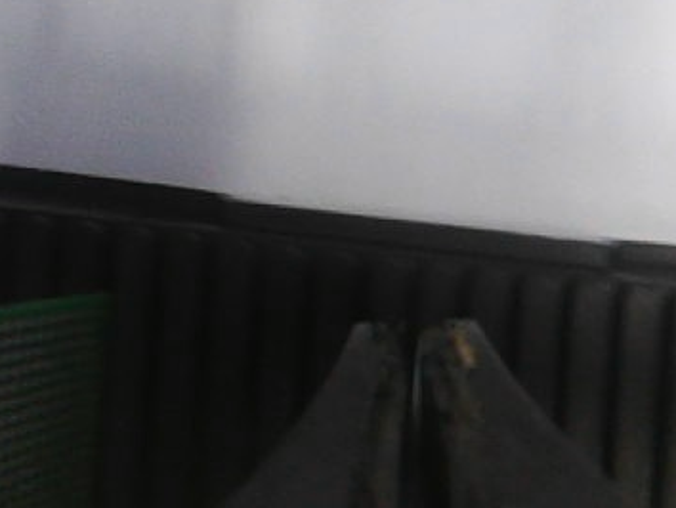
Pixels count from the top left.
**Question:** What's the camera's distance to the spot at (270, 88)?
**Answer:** ~21.4 cm

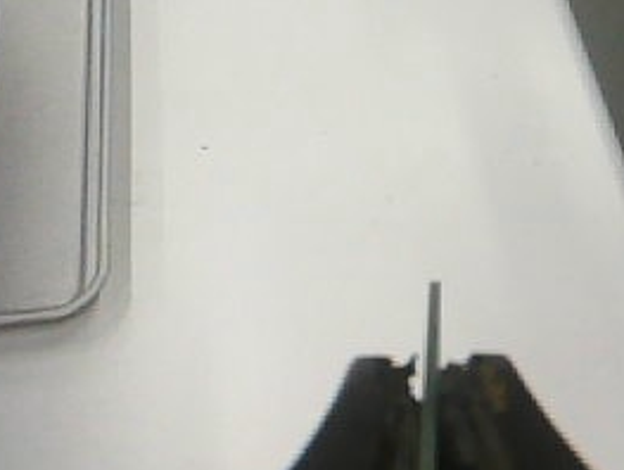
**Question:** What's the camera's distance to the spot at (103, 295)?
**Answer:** ~38.7 cm

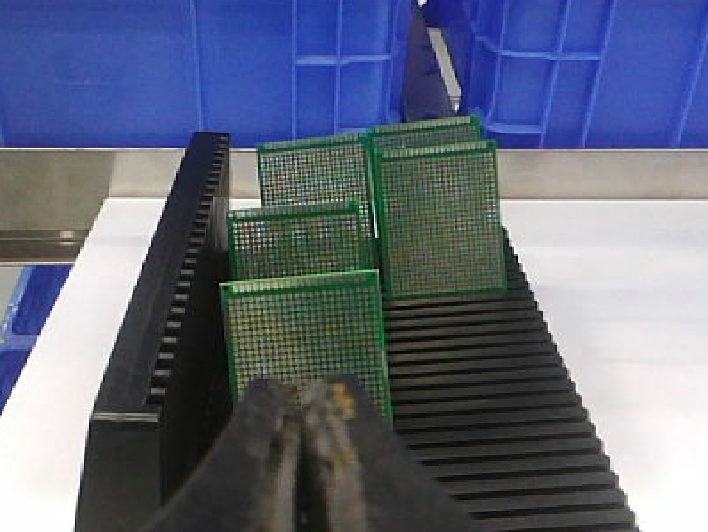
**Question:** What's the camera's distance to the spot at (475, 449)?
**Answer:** ~33.6 cm

